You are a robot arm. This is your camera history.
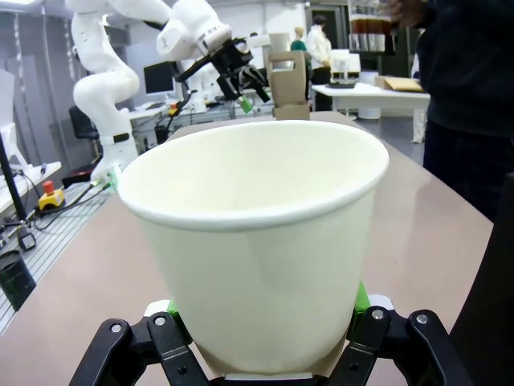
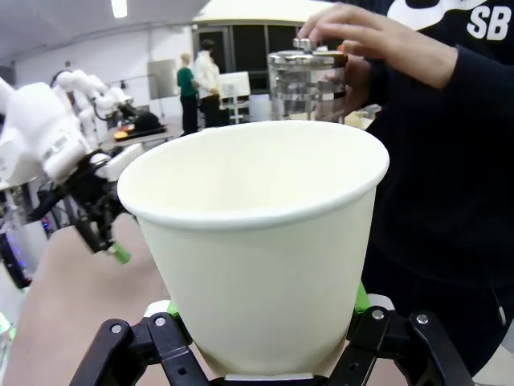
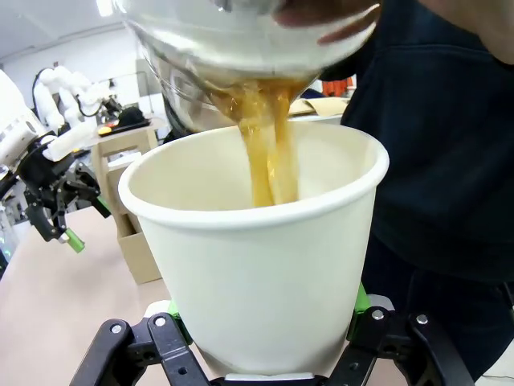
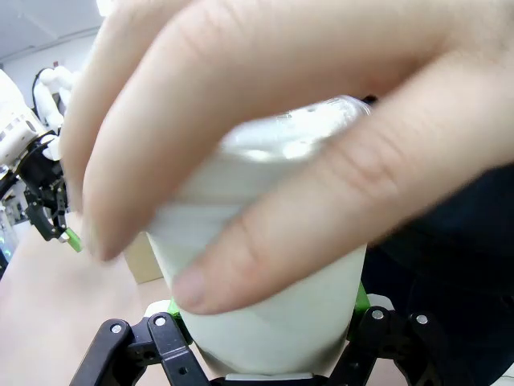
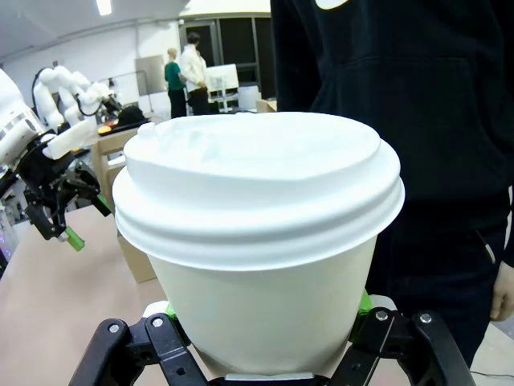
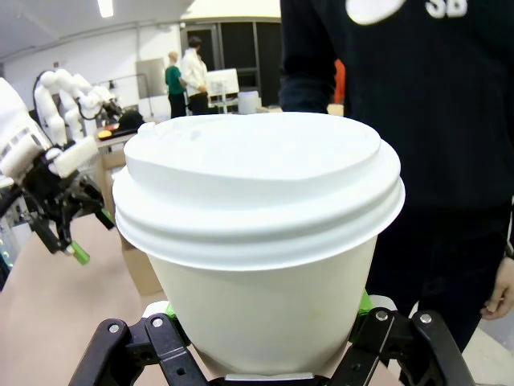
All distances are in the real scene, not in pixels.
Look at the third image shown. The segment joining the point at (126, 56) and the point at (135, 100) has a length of 1.0 m.
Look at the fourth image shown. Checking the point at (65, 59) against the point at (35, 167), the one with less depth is the point at (35, 167).
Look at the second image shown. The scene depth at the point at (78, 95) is 2.3 m.
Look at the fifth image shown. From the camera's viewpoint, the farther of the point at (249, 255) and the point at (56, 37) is the point at (56, 37).
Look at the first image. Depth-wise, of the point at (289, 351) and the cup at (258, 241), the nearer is the cup at (258, 241).
